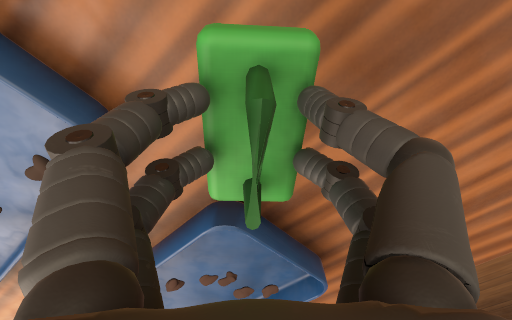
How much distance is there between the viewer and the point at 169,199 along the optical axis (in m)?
0.118

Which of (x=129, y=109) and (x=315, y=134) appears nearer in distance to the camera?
(x=129, y=109)

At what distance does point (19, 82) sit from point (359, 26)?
0.845 ft

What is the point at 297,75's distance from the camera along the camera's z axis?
123mm

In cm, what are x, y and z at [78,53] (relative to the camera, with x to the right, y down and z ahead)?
(-14.6, -8.7, 20.8)

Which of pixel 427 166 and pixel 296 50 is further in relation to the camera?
pixel 296 50

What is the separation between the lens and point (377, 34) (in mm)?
206

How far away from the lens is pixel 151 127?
9.5 centimetres

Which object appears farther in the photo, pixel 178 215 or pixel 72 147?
pixel 178 215

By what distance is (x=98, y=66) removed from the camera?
21.4cm

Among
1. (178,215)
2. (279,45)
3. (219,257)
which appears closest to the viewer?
(279,45)

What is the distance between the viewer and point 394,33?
8.12 inches

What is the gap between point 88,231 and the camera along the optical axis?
1.91 inches

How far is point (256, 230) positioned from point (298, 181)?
0.248ft

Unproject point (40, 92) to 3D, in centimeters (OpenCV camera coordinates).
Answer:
(-16.1, -5.0, 18.9)

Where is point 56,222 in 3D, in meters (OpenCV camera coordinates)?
(-0.039, 0.012, 0.050)

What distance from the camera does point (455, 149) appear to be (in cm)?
27.8

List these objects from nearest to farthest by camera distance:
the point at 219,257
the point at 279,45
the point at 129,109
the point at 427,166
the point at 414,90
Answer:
the point at 427,166
the point at 129,109
the point at 279,45
the point at 414,90
the point at 219,257

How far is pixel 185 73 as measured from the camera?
220 millimetres

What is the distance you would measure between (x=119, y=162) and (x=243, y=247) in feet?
1.016

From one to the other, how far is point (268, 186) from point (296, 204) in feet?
0.545

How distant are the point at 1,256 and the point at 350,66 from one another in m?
0.505

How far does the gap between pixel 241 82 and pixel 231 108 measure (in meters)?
0.015
